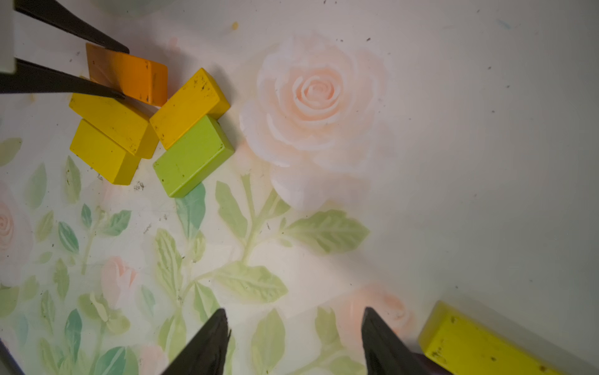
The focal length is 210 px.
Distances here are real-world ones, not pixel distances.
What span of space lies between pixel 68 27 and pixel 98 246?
16.9 centimetres

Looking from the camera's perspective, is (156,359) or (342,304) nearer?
(342,304)

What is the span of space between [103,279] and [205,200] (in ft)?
0.435

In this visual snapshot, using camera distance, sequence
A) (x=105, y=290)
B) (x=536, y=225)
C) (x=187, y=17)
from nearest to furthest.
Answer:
(x=536, y=225)
(x=187, y=17)
(x=105, y=290)

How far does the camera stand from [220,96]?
16.2cm

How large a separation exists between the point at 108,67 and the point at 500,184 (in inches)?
11.93

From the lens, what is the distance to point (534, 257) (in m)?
0.121

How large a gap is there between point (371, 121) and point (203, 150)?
12.5 centimetres

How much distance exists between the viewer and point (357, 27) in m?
0.146

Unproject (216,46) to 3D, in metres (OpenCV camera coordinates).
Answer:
(-0.064, -0.114, 0.173)

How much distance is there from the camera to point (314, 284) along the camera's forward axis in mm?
152

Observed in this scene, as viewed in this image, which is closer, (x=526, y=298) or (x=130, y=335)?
(x=526, y=298)

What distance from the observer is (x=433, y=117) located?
134mm

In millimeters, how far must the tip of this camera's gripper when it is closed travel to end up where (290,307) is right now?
68

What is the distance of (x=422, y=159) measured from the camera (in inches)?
5.35

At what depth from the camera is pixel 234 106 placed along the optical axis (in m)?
0.169

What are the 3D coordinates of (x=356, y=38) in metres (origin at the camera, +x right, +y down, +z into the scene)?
(0.044, -0.102, 0.146)

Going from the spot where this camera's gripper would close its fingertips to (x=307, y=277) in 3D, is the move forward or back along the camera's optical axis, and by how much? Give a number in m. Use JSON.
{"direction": "forward", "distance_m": 0.058}

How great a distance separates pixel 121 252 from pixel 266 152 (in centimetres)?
16.5

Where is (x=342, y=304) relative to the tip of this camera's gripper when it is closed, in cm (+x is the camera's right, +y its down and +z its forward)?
(3.3, 2.1, 5.2)

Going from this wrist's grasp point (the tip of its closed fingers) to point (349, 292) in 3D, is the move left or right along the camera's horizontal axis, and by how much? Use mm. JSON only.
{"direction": "right", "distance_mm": 38}

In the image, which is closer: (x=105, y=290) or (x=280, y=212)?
(x=280, y=212)

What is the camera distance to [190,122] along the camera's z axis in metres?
0.165

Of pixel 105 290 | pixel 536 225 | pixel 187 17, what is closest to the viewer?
pixel 536 225

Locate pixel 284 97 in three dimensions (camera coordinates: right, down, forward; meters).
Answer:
(-0.008, -0.069, 0.159)

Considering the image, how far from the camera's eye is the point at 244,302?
0.166 meters

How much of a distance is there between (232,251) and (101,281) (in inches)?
5.71
